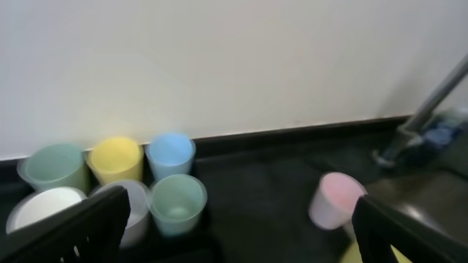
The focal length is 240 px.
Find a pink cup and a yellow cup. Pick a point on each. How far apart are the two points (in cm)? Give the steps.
Pink cup: at (340, 190), depth: about 41.2 cm
Yellow cup: at (115, 155), depth: about 37.6 cm
Offset across the image: about 38.0 cm
Depth offset = 41.2 - 37.6 = 3.6 cm
Straight-line distance = sqrt(offset across the image^2 + depth offset^2) = sqrt(38.0^2 + 3.6^2) = 38.2 cm
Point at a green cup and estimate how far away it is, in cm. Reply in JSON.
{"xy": [54, 168], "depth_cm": 34.6}
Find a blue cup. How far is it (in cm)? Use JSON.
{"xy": [170, 150], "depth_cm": 41.0}
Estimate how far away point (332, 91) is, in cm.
50.6
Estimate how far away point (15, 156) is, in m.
0.372
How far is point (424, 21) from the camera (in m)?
0.459
